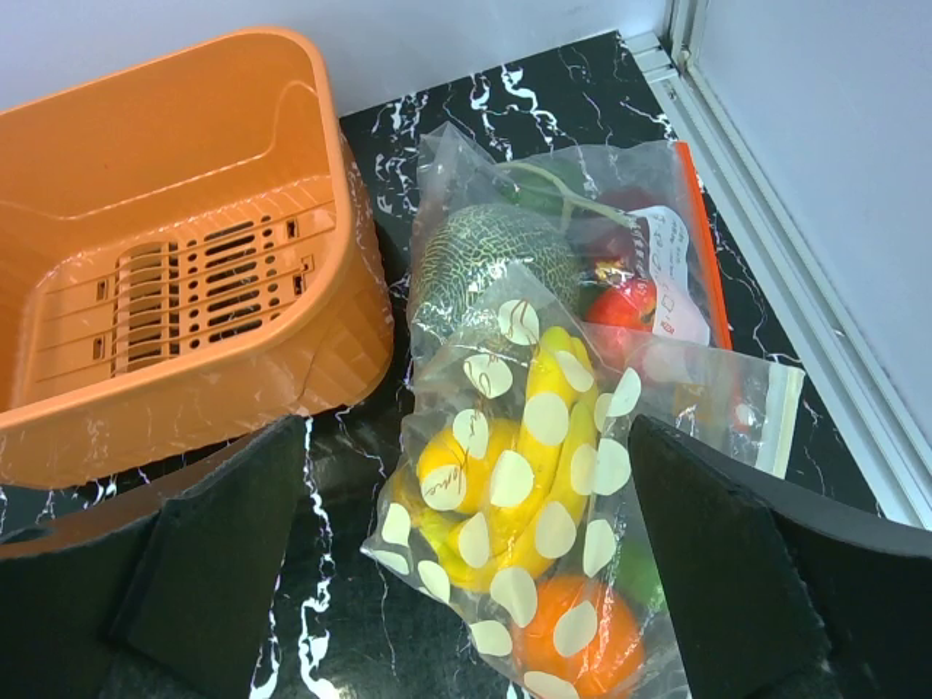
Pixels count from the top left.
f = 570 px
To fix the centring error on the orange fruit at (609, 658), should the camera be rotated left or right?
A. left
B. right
B
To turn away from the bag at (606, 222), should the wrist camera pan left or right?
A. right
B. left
B
